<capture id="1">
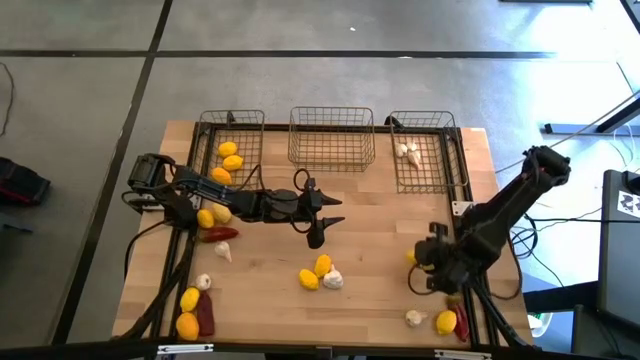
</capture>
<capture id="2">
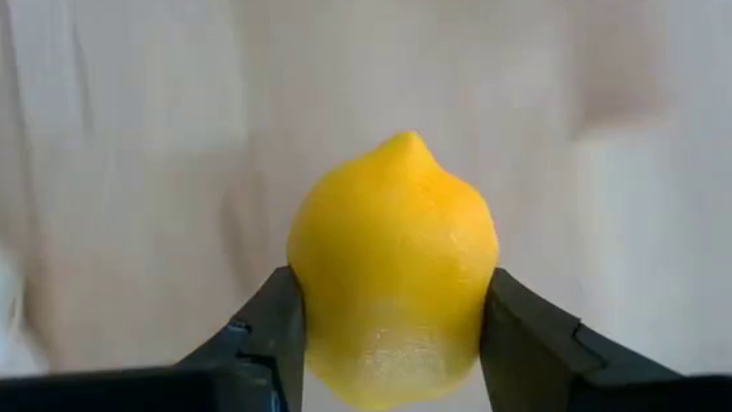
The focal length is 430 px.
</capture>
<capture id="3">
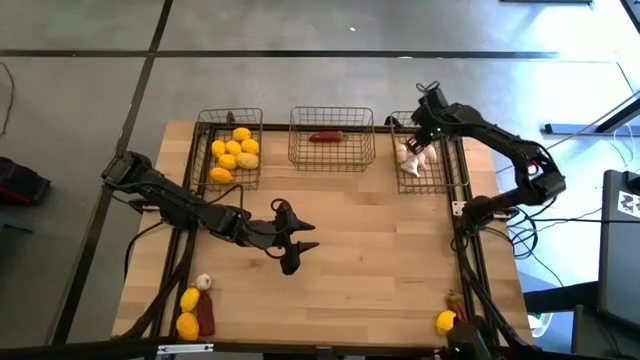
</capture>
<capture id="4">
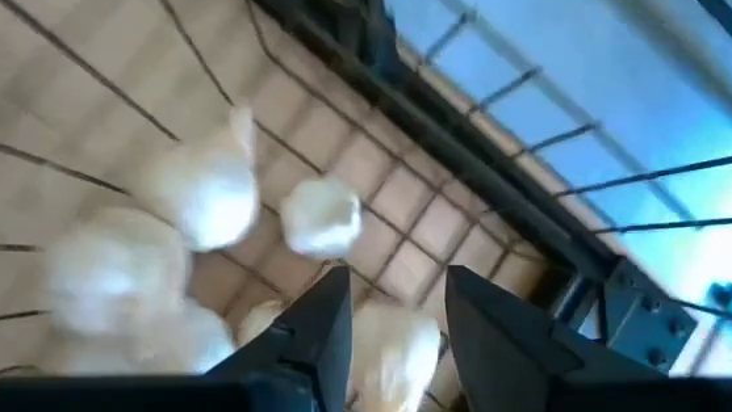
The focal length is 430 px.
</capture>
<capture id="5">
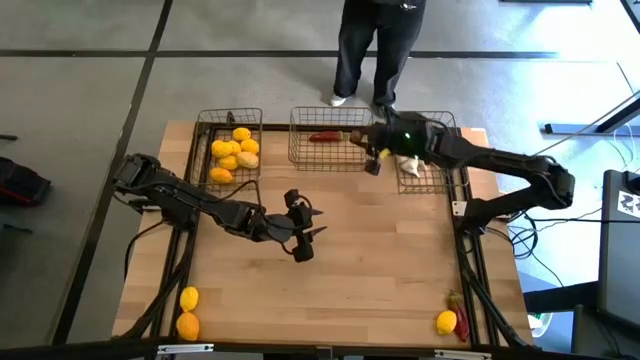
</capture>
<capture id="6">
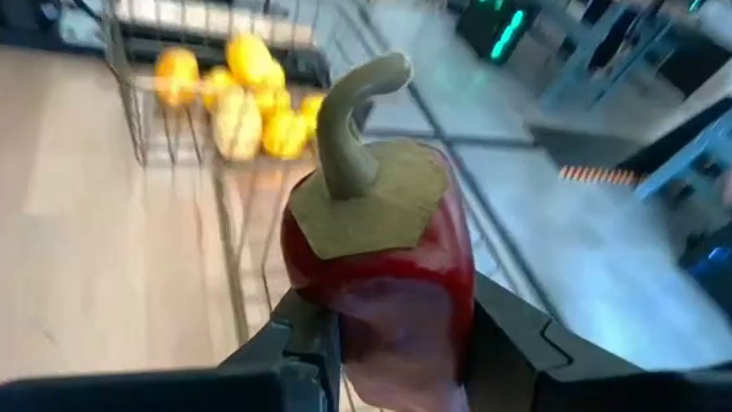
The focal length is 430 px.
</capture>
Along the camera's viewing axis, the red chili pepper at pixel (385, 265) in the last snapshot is 3.0 inches out.
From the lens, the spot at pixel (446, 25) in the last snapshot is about 144.9 inches away.
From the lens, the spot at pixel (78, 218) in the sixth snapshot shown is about 14.7 inches away.
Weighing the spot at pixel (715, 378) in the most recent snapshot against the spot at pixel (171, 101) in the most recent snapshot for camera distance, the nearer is the spot at pixel (715, 378) in the most recent snapshot.
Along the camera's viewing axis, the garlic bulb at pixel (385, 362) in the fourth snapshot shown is 7.2 inches out.
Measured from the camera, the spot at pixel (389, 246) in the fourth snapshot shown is 8.3 inches away.
